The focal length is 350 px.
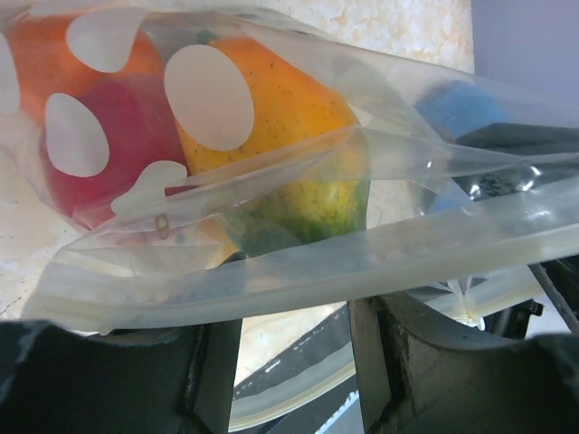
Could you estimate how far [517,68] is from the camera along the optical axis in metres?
0.535

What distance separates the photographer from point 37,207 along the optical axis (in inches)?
8.49

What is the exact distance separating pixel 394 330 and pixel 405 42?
17.20 inches

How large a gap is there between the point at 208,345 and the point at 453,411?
0.186ft

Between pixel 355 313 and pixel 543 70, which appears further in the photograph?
pixel 543 70

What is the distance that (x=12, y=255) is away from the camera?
0.211 metres

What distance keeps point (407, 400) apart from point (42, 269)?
9.35 inches

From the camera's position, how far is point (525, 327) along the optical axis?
35.4 cm

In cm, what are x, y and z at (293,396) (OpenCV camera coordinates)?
(-0.1, 18.9, 37.1)

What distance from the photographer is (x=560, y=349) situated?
0.033m

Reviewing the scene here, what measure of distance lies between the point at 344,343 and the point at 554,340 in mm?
410

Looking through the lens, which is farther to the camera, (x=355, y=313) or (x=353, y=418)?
(x=353, y=418)

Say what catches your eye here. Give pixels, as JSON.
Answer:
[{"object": "yellow-green mango", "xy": [289, 135]}, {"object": "zipper", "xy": [361, 258]}, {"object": "red fruit", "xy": [118, 154]}]

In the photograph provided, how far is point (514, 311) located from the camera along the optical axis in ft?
1.184

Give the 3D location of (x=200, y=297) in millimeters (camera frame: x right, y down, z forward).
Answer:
(-26, 22, 97)

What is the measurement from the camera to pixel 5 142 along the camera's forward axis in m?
0.209

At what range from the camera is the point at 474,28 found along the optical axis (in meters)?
0.528

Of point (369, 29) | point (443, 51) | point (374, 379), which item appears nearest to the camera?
point (374, 379)
